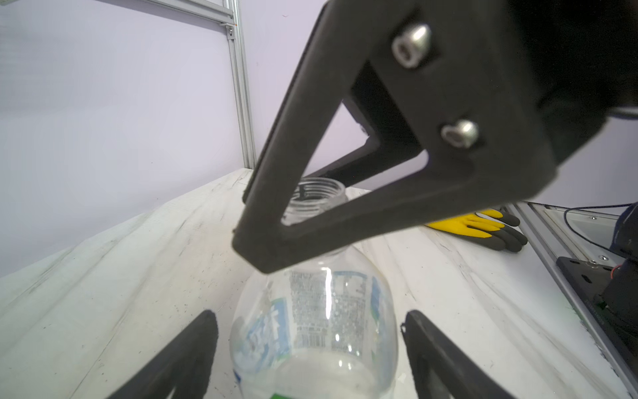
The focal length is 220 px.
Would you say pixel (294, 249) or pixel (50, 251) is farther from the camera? Pixel (50, 251) lies farther out.
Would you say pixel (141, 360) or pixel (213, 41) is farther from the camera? Pixel (213, 41) lies farther out.
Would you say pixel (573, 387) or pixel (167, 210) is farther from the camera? Pixel (167, 210) lies farther out.
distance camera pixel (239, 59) Approximately 0.653 meters.
